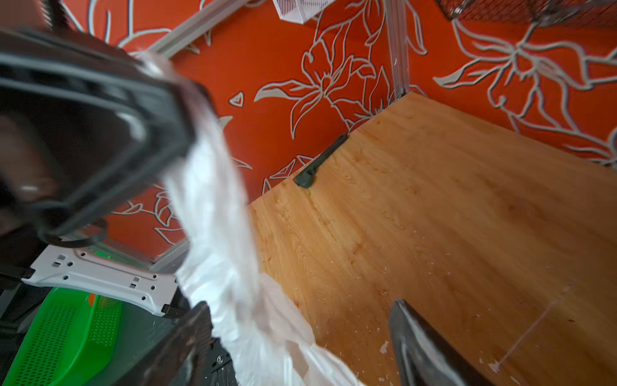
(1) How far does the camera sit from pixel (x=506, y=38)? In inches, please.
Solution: 16.4 inches
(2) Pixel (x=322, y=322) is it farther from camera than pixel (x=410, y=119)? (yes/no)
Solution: no
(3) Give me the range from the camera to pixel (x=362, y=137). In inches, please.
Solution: 26.6 inches
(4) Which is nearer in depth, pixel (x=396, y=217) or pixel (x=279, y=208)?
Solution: pixel (x=396, y=217)
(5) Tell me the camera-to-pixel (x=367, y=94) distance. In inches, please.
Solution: 28.6 inches
